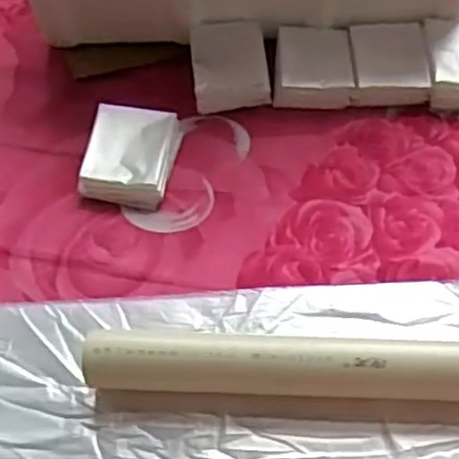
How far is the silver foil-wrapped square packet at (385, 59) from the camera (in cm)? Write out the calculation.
Endpoints: (390, 24), (390, 106)
Actual size: about 7.4 cm
Size in the image = 106 - 24 = 82 px
Focal length: about 690 px
Distance from the camera = focal length * actual size / size in the image = 690 * 7.4 / 82 = 62.3 cm
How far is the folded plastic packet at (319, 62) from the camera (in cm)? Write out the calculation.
Endpoints: (314, 27), (314, 109)
Actual size: about 7.3 cm
Size in the image = 109 - 27 = 82 px
Distance from the camera = focal length * actual size / size in the image = 690 * 7.3 / 82 = 61.4 cm
